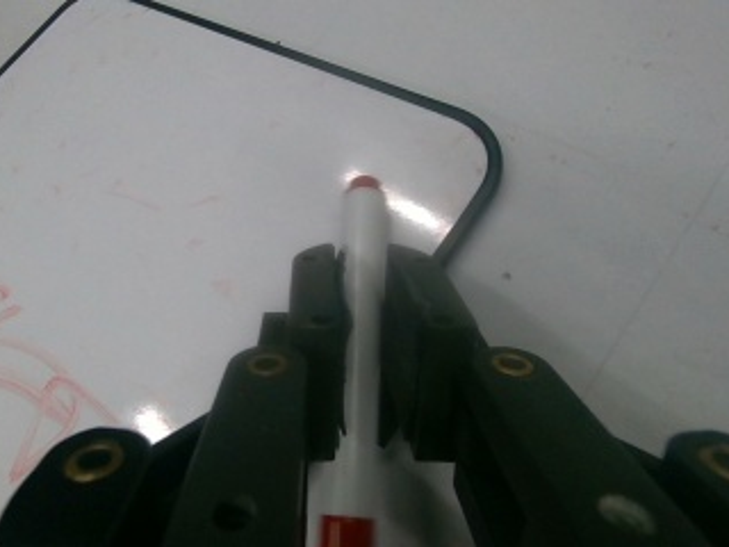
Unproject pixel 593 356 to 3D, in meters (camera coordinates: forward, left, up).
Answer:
(0.108, -0.048, -0.017)

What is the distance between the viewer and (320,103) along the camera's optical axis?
149mm

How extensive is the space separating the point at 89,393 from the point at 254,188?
71mm

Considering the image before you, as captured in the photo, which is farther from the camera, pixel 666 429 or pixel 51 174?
pixel 51 174

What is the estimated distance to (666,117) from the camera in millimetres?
127

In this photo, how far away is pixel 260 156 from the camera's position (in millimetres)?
146

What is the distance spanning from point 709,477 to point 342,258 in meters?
0.068

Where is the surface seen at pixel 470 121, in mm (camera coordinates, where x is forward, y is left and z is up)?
(134, -28, 40)

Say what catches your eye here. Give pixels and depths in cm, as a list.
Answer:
- whiteboard (158, 147): 15.6 cm
- marker (363, 299): 9.8 cm

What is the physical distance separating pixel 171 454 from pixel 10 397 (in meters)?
0.101

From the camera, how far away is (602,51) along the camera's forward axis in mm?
138

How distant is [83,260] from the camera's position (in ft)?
0.469

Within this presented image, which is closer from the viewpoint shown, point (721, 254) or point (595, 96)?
point (721, 254)

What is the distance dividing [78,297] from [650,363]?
145 mm

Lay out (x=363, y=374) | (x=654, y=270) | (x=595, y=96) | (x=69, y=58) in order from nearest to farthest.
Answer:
(x=363, y=374)
(x=654, y=270)
(x=595, y=96)
(x=69, y=58)

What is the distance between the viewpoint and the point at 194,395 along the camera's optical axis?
0.119 metres

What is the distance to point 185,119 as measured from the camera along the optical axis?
0.520 ft

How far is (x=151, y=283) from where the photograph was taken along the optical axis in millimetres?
135
